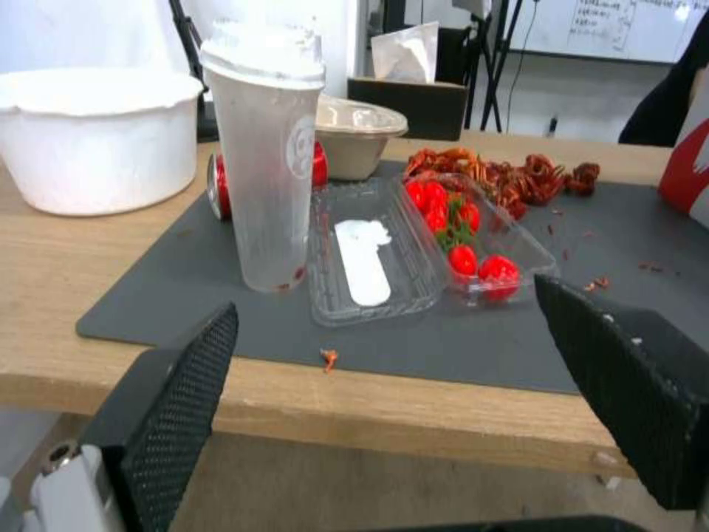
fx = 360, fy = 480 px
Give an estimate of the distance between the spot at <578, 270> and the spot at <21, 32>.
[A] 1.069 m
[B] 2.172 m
A
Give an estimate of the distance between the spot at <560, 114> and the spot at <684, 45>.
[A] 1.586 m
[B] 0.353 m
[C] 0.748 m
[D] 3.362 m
C
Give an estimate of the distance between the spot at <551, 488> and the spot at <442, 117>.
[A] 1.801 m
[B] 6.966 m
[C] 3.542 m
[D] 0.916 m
D
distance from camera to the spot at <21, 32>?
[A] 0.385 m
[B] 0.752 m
B
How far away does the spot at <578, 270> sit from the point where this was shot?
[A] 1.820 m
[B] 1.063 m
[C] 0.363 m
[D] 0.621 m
C
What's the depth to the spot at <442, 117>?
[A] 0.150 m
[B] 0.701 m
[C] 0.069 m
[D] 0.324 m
B
